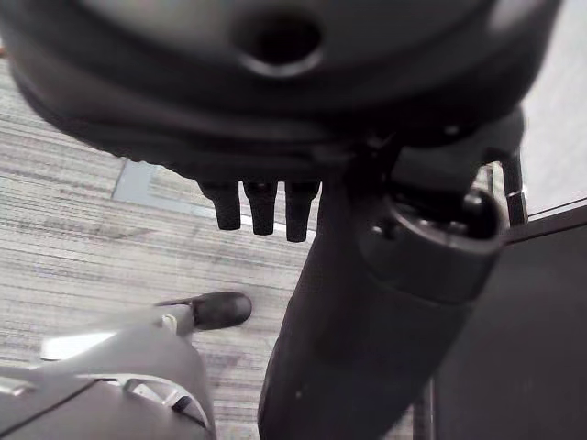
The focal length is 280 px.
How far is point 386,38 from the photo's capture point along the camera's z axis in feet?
0.199

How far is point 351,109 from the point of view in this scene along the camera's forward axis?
0.226 ft

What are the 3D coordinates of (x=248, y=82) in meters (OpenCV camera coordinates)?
(-0.009, -0.027, 0.050)

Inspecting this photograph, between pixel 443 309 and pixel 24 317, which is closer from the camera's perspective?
pixel 443 309

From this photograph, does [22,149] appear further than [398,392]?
Yes

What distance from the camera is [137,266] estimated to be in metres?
0.548

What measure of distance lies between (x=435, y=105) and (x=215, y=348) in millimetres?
591

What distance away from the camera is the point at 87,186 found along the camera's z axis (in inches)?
21.71

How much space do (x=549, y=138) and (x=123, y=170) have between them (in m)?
1.126

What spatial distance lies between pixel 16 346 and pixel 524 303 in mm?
776

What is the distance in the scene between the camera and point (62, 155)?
0.552m

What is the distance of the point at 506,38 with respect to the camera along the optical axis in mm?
61

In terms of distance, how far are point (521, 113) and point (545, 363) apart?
317mm

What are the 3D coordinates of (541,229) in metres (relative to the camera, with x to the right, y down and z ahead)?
(0.257, -0.001, 0.289)

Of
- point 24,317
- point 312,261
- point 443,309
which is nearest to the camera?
point 443,309

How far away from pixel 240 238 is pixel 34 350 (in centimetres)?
41.8

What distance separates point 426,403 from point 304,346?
17.85 inches

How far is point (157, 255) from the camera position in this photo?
22.00 inches

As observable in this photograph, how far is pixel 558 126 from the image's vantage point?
2.547 feet

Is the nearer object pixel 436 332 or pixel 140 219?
pixel 436 332

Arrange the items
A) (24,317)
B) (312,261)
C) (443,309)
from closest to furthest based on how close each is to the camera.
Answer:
(443,309)
(312,261)
(24,317)

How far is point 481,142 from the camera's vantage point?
6.4 centimetres

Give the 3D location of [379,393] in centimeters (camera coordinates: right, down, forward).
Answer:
(2.8, 5.4, 9.2)
